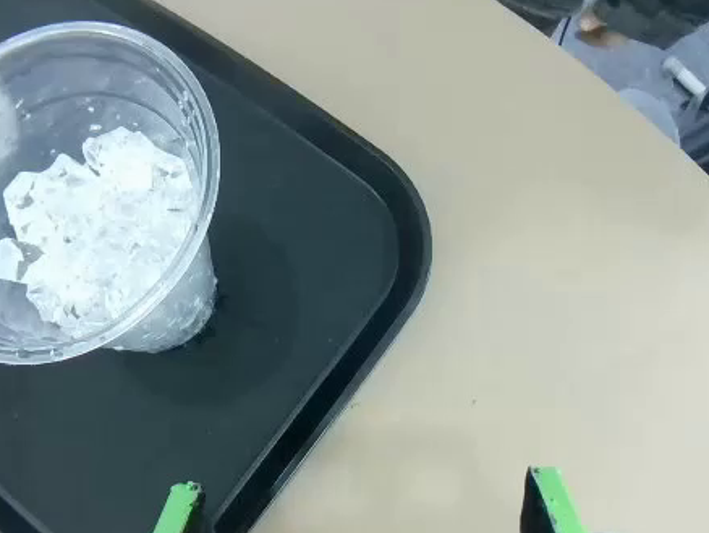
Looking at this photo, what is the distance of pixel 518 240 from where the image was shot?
0.286 m

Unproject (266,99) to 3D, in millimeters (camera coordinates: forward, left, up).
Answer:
(296, 45, 87)

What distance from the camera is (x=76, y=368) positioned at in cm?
25.7

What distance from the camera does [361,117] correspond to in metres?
0.299

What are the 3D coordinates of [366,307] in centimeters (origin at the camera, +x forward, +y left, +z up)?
(27.2, -0.6, -1.9)

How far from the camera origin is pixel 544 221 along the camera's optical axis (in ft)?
0.950

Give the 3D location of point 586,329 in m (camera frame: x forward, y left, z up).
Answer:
(0.277, -0.115, -0.030)

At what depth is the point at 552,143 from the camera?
0.989 feet

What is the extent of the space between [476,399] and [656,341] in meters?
0.103

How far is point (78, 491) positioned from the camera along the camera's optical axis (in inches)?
9.54

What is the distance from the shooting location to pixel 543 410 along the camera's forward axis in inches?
10.46

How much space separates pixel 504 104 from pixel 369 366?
0.158 meters

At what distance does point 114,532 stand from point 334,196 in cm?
19.2

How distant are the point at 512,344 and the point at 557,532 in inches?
6.73

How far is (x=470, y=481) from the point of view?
256 mm

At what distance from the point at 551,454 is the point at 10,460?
26.3cm

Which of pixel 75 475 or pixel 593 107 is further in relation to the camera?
pixel 593 107

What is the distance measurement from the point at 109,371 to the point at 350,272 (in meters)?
0.123

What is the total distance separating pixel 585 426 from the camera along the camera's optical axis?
26.5cm
